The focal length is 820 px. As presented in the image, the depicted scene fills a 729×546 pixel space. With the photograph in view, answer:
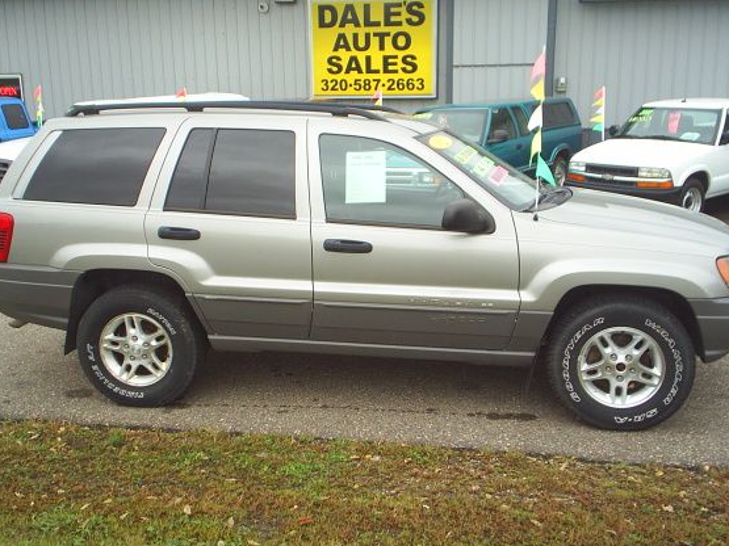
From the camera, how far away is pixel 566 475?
404 centimetres

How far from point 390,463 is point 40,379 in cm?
277

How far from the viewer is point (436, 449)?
4.40 metres

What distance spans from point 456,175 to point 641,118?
8.80 metres

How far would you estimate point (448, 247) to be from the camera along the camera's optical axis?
4547 mm

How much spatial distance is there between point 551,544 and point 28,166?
12.6ft

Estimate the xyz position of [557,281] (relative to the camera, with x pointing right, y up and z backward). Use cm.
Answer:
(106, -5, -448)

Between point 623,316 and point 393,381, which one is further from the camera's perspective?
point 393,381

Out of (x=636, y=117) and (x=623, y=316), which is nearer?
(x=623, y=316)

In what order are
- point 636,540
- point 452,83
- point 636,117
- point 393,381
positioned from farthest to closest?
point 452,83 → point 636,117 → point 393,381 → point 636,540

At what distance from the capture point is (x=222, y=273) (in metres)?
4.82

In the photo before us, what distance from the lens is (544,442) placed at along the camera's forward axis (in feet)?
14.8

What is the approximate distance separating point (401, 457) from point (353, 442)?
32 cm

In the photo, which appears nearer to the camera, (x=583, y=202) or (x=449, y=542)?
(x=449, y=542)

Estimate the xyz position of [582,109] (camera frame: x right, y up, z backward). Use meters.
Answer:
(4.22, 3.16, -15.80)

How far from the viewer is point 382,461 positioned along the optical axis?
4254mm

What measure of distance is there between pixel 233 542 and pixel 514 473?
1.47 m

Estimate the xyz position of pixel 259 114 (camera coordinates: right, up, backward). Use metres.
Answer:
(-0.64, 0.96, -5.01)

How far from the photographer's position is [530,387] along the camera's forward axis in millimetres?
5355

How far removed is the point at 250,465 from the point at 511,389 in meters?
1.93

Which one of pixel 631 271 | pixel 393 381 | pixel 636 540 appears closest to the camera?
pixel 636 540

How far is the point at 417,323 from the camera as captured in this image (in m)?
4.66

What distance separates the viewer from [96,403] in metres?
5.22
